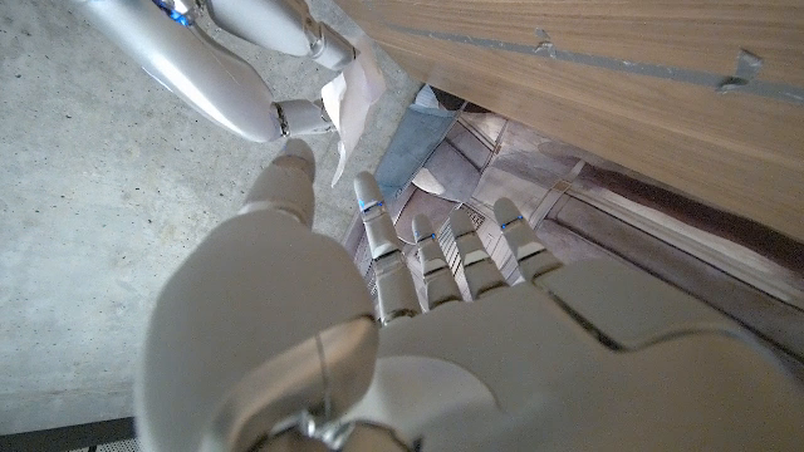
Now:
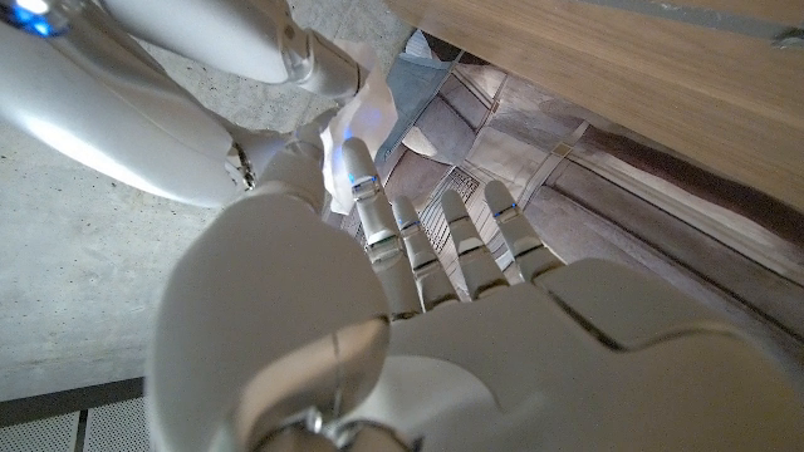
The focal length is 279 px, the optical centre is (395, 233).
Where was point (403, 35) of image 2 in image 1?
[413, 89]
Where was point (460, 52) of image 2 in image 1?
[464, 102]
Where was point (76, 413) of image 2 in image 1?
[85, 449]
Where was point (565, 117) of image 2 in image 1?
[563, 156]
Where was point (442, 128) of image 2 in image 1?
[449, 169]
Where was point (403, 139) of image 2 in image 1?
[413, 180]
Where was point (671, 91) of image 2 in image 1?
[649, 130]
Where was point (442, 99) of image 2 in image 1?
[449, 143]
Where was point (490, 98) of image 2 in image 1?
[493, 141]
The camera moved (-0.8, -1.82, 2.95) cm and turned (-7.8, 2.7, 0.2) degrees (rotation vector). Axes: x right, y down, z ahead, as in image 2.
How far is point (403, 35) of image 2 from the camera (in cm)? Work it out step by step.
Match in image 1: (413, 89)
Lens distortion: small, but non-square pixels can throw off triangulation
Depth by eye ≈ 85.1 cm
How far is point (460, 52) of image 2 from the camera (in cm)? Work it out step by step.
Match in image 1: (464, 102)
Lens distortion: small, but non-square pixels can throw off triangulation
Depth by eye ≈ 70.4 cm
